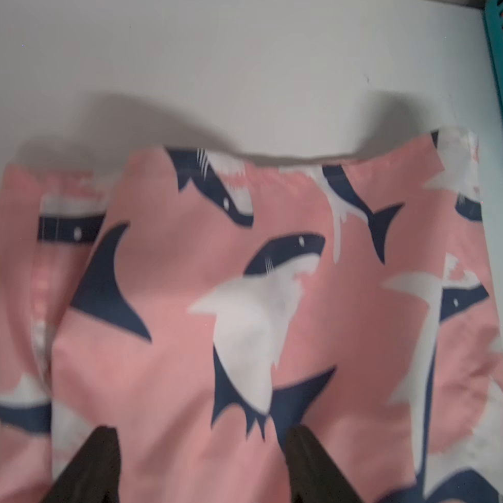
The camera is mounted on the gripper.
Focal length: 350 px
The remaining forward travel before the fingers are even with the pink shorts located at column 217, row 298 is 8.0 centimetres.
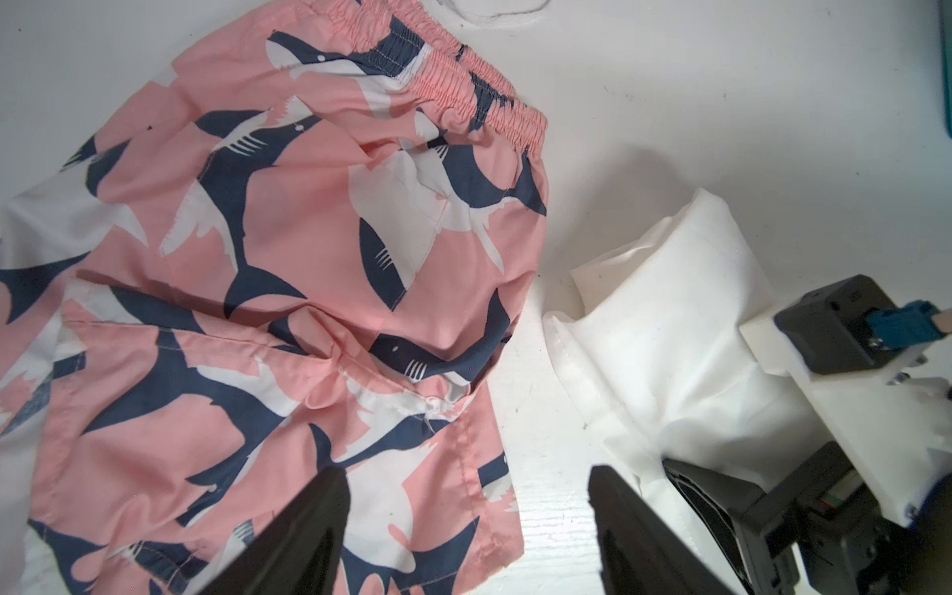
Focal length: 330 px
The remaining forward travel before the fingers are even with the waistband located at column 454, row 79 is 16.1 centimetres.
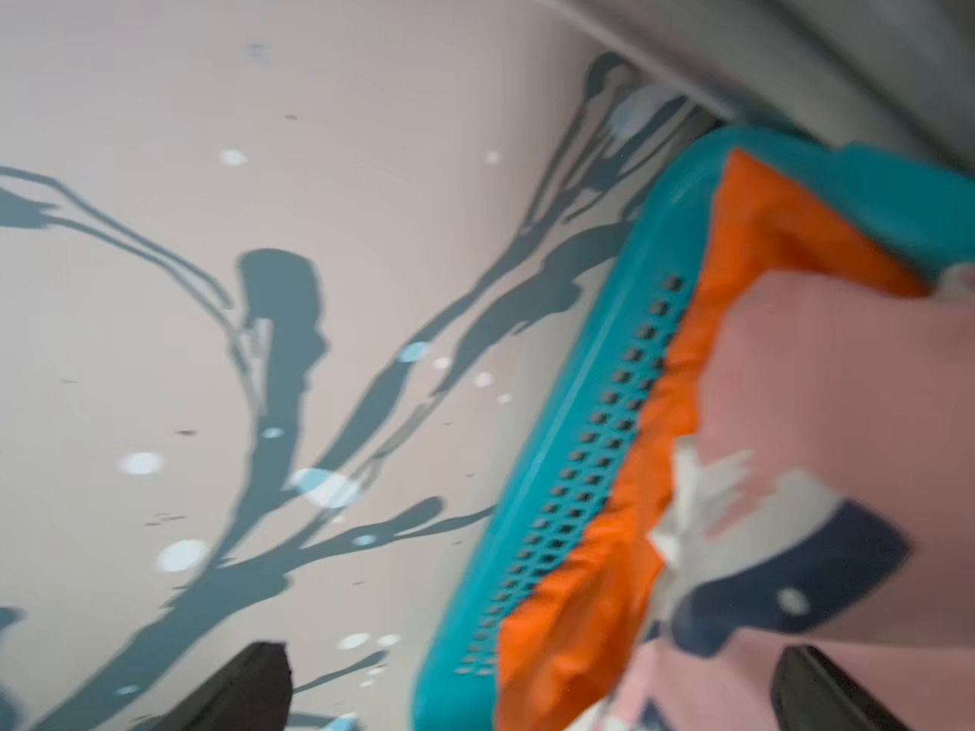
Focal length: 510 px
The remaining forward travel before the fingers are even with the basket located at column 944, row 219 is 5.5 centimetres.
